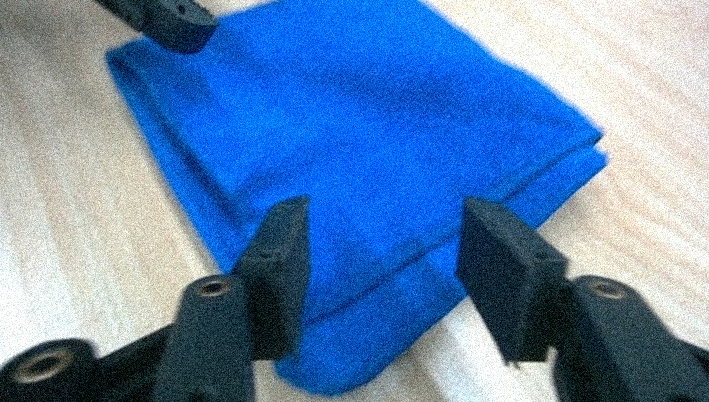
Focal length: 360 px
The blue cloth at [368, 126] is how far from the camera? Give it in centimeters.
14.9
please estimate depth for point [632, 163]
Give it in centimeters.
16.7
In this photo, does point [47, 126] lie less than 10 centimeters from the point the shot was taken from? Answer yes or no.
no
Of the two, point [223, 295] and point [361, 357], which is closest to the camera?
point [223, 295]
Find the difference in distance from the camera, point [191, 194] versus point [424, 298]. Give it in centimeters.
2.2
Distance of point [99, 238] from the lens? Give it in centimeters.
13.4
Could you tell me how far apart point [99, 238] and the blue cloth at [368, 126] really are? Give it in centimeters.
11.1
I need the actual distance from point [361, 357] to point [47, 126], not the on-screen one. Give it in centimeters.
16.5
